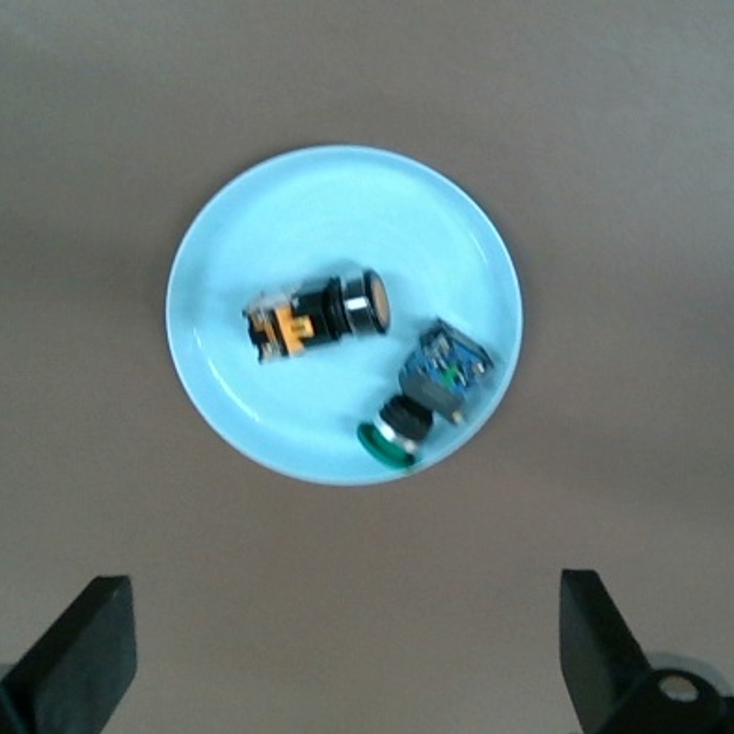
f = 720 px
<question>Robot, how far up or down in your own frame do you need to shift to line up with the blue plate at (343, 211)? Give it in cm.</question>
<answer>up 9.6 cm</answer>
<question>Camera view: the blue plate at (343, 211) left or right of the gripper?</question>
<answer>left</answer>
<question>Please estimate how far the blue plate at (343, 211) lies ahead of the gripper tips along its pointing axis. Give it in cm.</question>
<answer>22.1 cm</answer>
